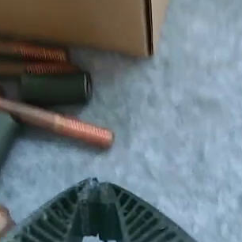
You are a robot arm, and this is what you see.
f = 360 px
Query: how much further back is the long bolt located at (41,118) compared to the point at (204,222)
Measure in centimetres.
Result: Around 2.7 centimetres, I think.
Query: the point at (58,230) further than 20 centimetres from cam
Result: No
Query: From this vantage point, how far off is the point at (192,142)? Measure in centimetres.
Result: Close to 17.9 centimetres.
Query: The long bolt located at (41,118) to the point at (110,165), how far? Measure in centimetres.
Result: approx 4.4 centimetres
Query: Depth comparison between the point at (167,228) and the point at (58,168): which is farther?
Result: The point at (58,168) is the more distant one.
